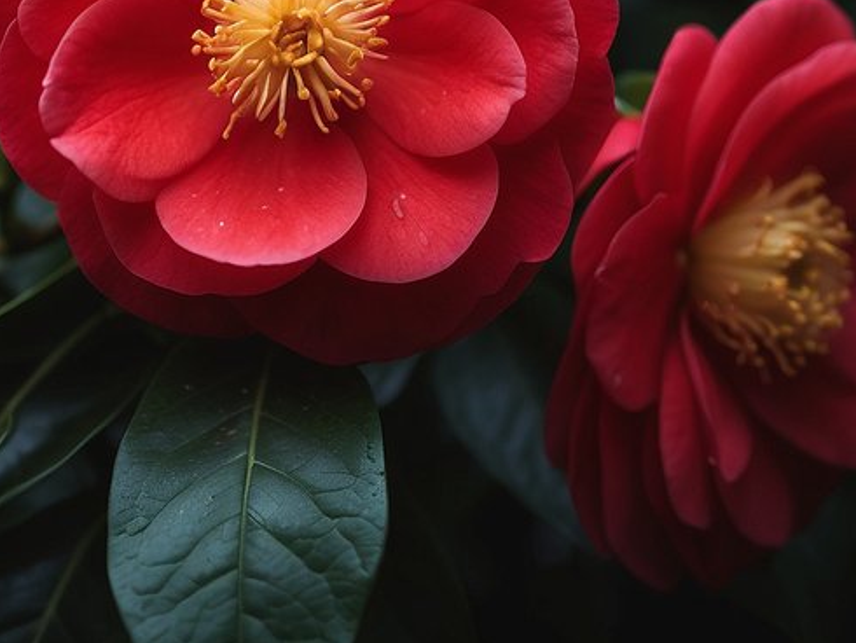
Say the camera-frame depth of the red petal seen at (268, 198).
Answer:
0.320 meters
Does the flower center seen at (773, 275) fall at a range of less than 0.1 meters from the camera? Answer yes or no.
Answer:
No
